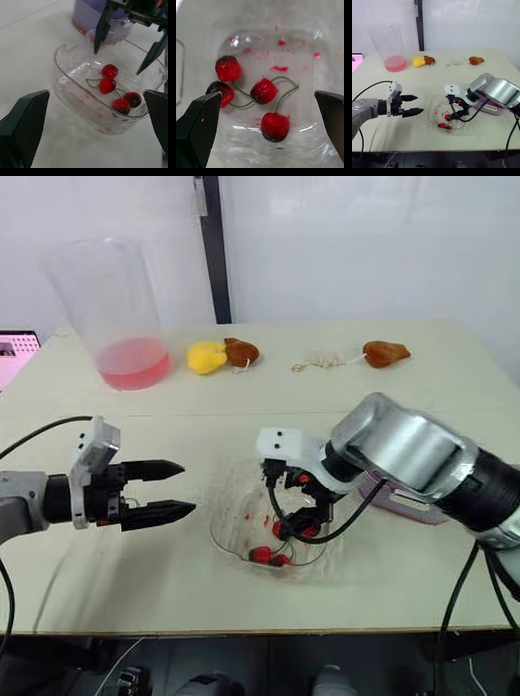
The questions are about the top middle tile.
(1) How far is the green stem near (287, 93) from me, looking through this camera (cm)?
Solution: 15.4 cm
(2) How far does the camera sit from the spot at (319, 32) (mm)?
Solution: 150 mm
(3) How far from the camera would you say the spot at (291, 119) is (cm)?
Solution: 15.4 cm
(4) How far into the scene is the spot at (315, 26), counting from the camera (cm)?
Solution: 15.0 cm
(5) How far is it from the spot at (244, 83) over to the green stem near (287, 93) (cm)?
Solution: 5.1 cm
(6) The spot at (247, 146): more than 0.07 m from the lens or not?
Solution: yep
